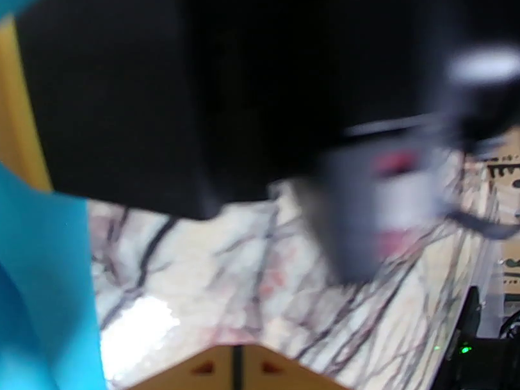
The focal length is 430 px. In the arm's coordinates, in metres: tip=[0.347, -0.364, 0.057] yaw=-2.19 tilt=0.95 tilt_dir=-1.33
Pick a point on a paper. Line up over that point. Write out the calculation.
Paper: at (14, 295)
Where the gripper would land: (114, 313)
Gap right in the picture ≈ -0.035 m
Gap up in the picture ≈ 0.007 m
Picture right, in the arm's axes = (cos(yaw), sin(yaw)) = (cos(-2.19), sin(-2.19)) = (-0.580, -0.814)
Picture up, in the arm's axes = (-sin(yaw), cos(yaw)) = (0.814, -0.580)
Move = gap right × picture right + gap up × picture up = -0.035 × (-0.580, -0.814) + 0.007 × (0.814, -0.580) = (0.026, 0.024) m
New position = tip + move = (0.347, -0.364) + (0.026, 0.024) = (0.373, -0.340) m
Distance to move = √(0.026² + 0.024²) = 0.035 m
Lined up already (within 0.02 m)? 0.035 ≥ 0.02, so no
